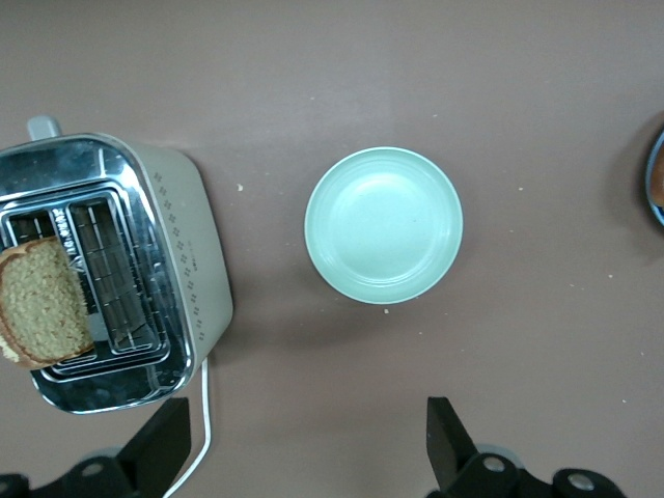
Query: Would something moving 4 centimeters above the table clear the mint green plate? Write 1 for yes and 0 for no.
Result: 1
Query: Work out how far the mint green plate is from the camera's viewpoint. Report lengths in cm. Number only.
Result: 52.4
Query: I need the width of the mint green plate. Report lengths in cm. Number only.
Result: 19.9
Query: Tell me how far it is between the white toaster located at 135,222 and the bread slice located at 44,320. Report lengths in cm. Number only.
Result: 11.1
